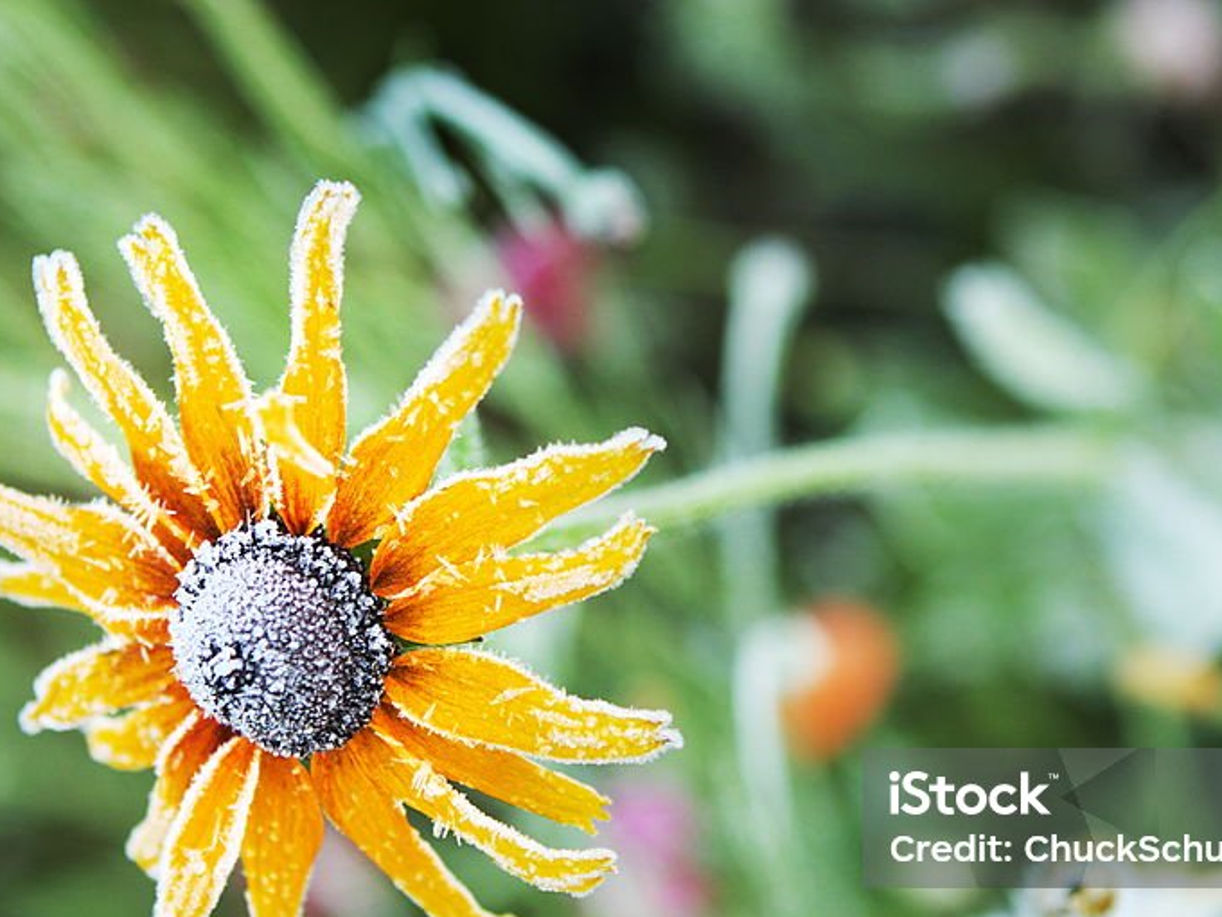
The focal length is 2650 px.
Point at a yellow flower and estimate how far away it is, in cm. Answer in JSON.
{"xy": [302, 610], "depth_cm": 22.6}
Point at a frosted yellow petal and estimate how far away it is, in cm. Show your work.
Position in the image: (315, 356)
Edges: (301, 529), (326, 182)
Size in the image = √((326 - 301)² + (529 - 182)²) = 348 px
Actual size ≈ 2.8 cm
Distance = focal length · actual size / size in the image = 2650 · 2.8 / 348 = 21.3 cm
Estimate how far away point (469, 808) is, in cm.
21.9
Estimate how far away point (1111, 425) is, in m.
0.336
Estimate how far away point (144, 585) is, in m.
0.232
